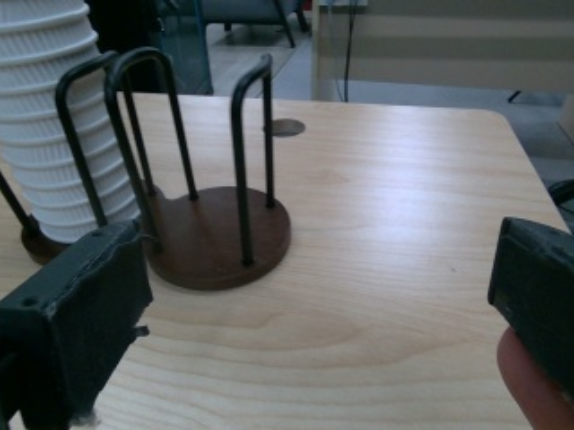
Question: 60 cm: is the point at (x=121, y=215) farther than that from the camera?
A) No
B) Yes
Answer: A

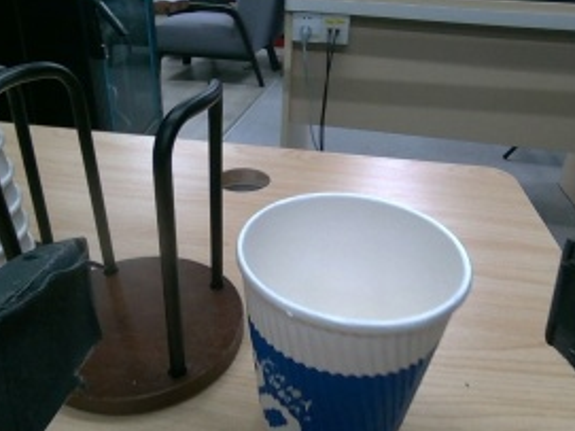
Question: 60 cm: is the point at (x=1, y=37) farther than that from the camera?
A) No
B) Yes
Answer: B

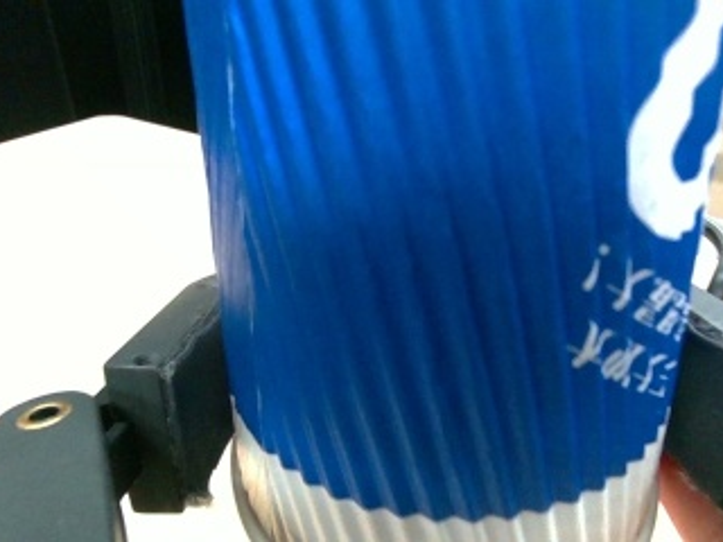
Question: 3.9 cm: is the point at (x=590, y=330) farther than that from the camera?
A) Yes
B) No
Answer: A

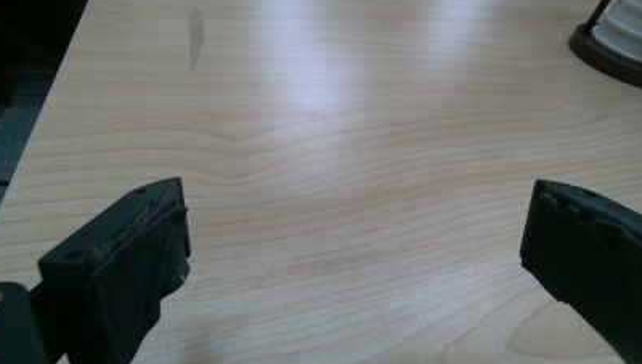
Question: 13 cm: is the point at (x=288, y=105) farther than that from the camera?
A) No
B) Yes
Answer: B

